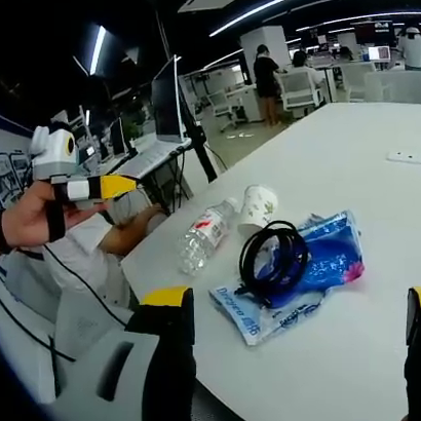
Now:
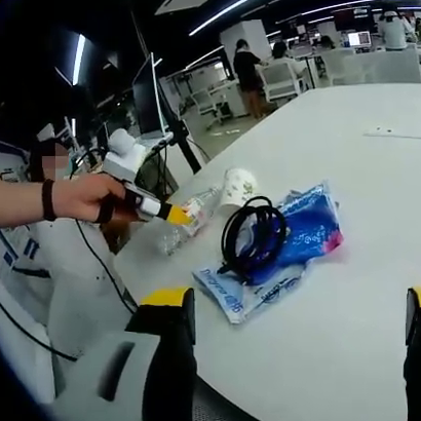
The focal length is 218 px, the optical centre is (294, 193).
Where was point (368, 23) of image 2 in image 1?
[388, 38]
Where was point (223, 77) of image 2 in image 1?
[240, 80]
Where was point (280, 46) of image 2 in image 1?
[301, 55]
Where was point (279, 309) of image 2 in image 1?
[297, 333]
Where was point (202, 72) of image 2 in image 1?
[220, 73]
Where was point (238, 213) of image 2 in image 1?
[259, 234]
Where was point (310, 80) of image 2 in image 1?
[327, 91]
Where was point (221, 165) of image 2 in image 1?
[238, 178]
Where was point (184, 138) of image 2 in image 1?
[201, 144]
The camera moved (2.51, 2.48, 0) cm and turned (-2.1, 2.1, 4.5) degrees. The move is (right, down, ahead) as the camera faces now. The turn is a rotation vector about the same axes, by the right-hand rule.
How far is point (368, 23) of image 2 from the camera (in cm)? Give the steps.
Same point in image 1: (388, 38)
Lens distortion: too large to triangulate
Depth by eye ≈ 235.0 cm
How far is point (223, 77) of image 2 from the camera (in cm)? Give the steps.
Same point in image 1: (240, 80)
Lens distortion: too large to triangulate
Depth by eye ≈ 481.7 cm
